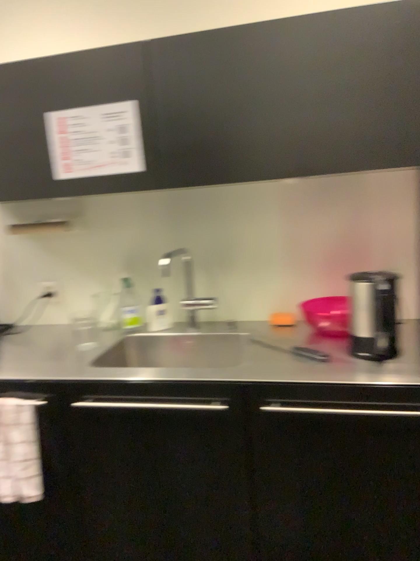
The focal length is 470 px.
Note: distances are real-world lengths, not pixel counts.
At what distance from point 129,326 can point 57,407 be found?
581mm

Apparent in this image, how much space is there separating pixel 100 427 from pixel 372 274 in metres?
0.96

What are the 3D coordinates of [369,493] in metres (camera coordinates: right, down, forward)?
(0.43, 0.59, 1.26)

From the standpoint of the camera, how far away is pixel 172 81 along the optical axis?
4.71 ft

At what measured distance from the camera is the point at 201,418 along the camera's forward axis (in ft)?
4.41

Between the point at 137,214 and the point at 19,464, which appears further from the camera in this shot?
the point at 137,214

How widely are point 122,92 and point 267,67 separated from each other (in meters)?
0.46

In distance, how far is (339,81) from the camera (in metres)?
1.34

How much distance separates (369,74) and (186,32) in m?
0.68

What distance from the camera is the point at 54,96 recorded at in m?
1.52

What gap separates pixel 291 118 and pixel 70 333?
1.32 m

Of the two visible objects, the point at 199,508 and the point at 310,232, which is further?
the point at 310,232

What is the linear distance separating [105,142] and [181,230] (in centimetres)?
48

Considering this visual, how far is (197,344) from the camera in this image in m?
1.75

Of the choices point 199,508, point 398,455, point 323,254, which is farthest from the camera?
point 323,254

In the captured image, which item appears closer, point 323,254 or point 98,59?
point 98,59

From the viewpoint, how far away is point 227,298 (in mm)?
1886

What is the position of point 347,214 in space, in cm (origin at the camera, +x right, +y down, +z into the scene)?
(51, -22, 173)

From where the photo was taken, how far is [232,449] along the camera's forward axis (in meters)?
1.34

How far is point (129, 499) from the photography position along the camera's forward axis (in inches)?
56.8

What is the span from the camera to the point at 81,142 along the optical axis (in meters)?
1.54

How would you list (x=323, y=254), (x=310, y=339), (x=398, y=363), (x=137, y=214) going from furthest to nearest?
(x=137, y=214) → (x=323, y=254) → (x=310, y=339) → (x=398, y=363)

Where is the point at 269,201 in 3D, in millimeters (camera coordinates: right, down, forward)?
(229, -277, 1788)
